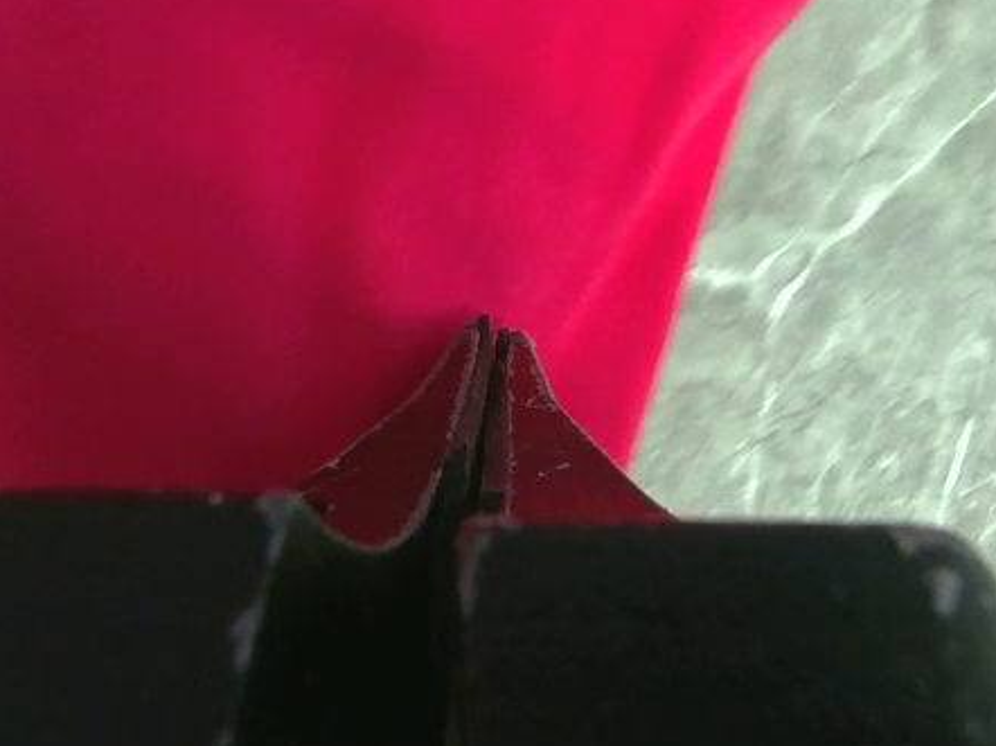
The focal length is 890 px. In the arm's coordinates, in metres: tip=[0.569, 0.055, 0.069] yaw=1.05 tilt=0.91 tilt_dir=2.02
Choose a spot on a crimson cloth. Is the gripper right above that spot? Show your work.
Crimson cloth: at (273, 34)
Where the gripper would land: (408, 308)
Gap right in the image ~ -0.025 m
Gap up in the image ~ 0.051 m
Image right, in the arm's axes = (cos(yaw), sin(yaw)) = (cos(1.05), sin(1.05)) = (0.498, 0.867)
Image up, in the arm's axes = (-sin(yaw), cos(yaw)) = (-0.867, 0.498)
Move = gap right * image right + gap up * image up = -0.025 * (0.498, 0.867) + 0.051 * (-0.867, 0.498) = (-0.057, 0.004) m
Target = tip + move = (0.569, 0.055) + (-0.057, 0.004) = (0.512, 0.059) m
Distance to move = sqrt((-0.057)**2 + 0.004**2) = 0.057 m
Lined up (within 0.02 m)? 0.057 >= 0.02, so no
